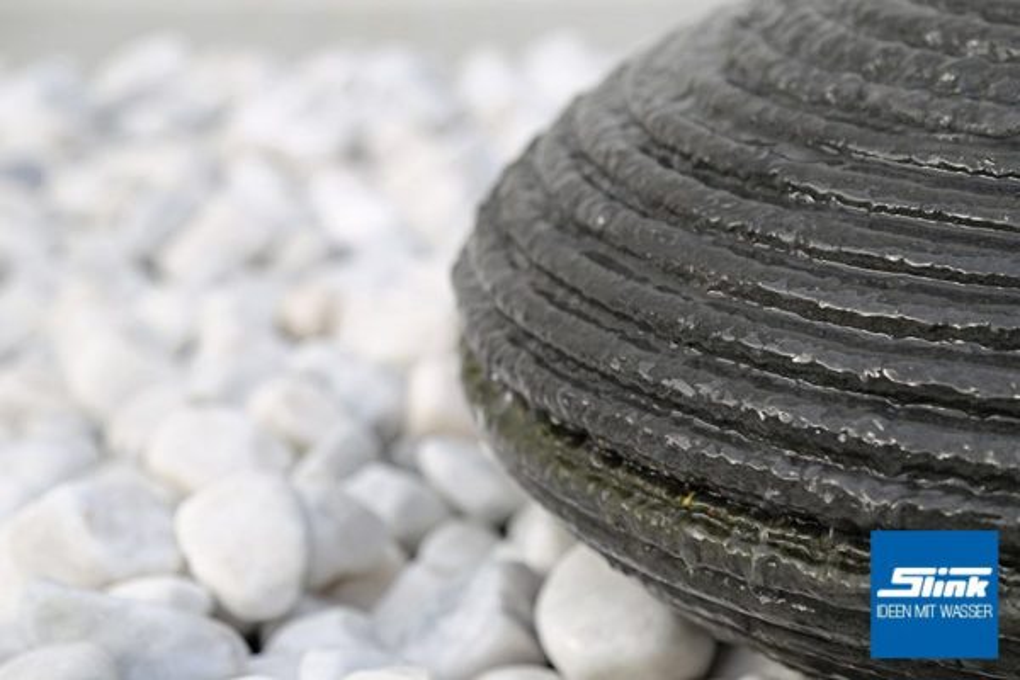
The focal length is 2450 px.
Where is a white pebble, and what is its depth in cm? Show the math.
Position in the image: (247, 543)
Opposite edges: (223, 480), (274, 617)
Apparent size = √((274 − 223)² + (617 − 480)²) = 146 px
True size ≈ 5.0 cm
Depth = focal length × true size ÷ apparent size = 2450 × 5.0 ÷ 146 = 83.9 cm
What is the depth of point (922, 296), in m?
0.677
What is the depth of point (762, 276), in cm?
70.2
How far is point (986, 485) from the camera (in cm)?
65.7
